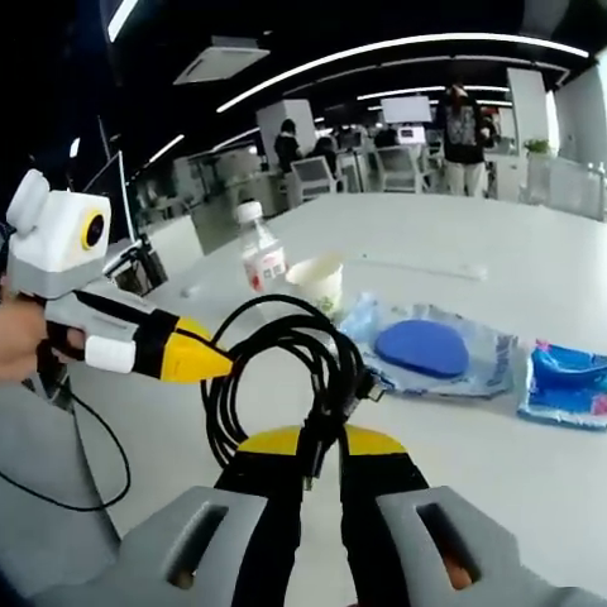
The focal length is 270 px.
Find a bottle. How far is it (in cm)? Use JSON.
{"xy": [262, 249], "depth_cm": 32.5}
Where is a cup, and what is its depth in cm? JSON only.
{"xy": [318, 271], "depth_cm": 35.8}
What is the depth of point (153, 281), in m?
0.731
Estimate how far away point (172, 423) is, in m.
0.267
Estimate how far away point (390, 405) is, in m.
0.241
